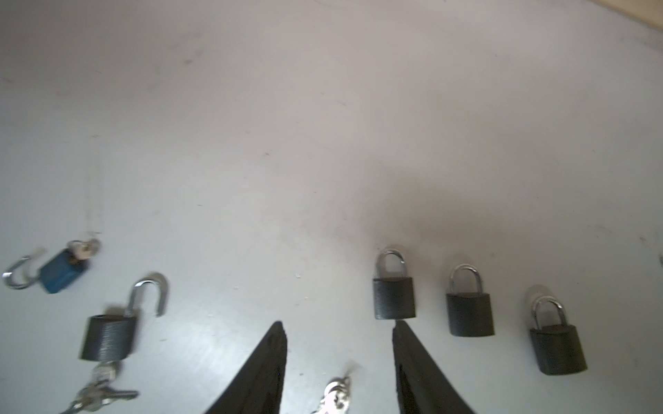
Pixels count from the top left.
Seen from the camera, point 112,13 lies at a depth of 24.9 centimeters.
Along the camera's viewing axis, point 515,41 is 23.9 centimeters out.
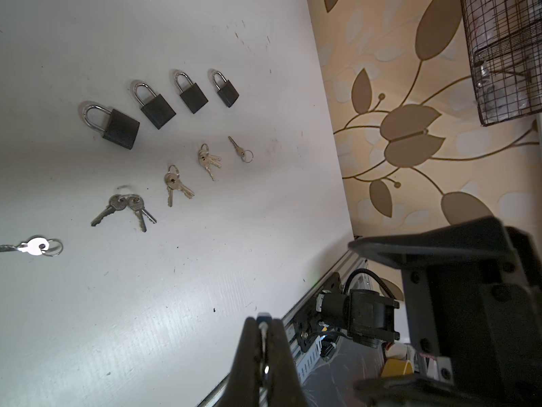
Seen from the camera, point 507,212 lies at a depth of 52.5 centimeters.
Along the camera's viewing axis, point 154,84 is 28.7 centimeters out.
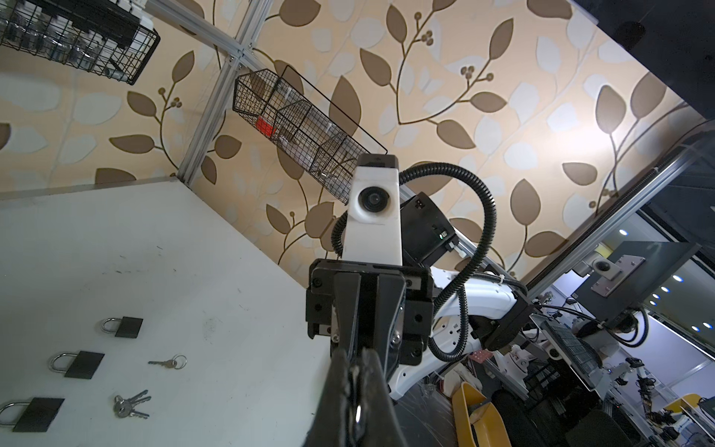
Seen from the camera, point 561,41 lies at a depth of 56.9 centimeters.
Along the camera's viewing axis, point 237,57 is 68.8 centimeters out.
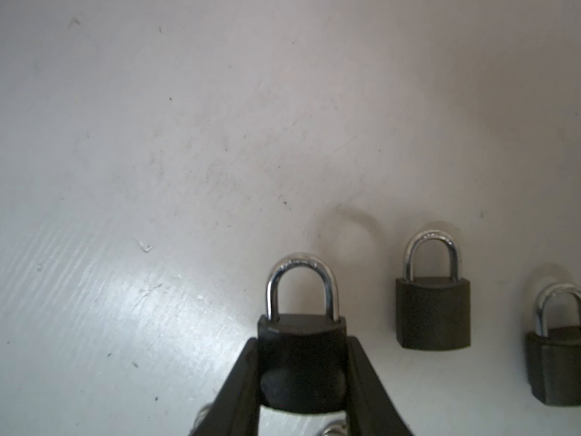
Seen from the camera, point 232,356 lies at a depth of 12.4 centimeters.
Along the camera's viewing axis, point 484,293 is 11.8 centimeters out.
